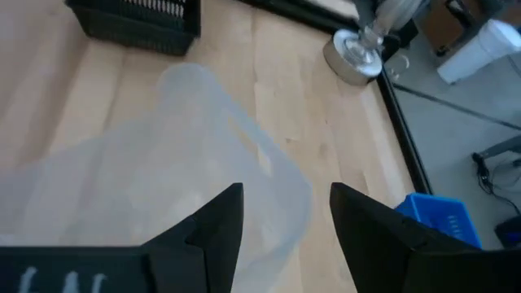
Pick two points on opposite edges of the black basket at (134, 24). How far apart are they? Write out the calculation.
Real span ≈ 14.5 cm
Edges: (82, 27), (199, 27)
Span in the image = 199 - 82 = 117 px
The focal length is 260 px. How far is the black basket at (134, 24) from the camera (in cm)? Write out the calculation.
Distance from the camera = focal length * real span / span in the image = 260 * 14.5 / 117 = 32.2 cm
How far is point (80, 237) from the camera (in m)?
0.243
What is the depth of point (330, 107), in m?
0.475
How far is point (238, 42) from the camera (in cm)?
46.4
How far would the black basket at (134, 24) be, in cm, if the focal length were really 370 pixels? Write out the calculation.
Distance from the camera = focal length * real span / span in the image = 370 * 14.5 / 117 = 45.9 cm
